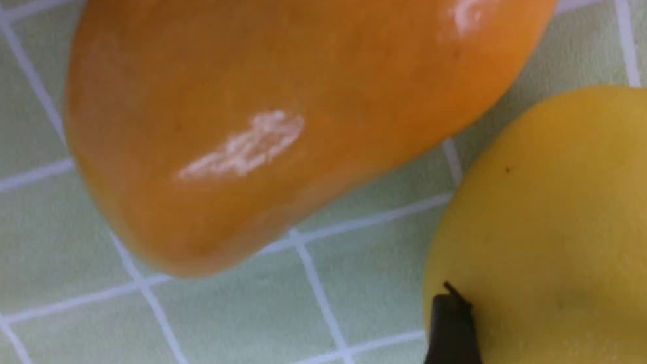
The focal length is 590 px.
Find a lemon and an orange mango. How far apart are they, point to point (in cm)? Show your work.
Lemon: at (612, 231), depth ≈ 9.9 cm
Orange mango: at (285, 94), depth ≈ 9.7 cm
Difference across the image ≈ 5.9 cm
Depth difference = 9.9 - 9.7 = 0.2 cm
Straight-line distance = √(difference across the image² + depth difference²) = √(5.9² + 0.2²) = 5.9 cm
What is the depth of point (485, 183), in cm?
11.7
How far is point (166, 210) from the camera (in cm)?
11.1
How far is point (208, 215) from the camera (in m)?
0.111
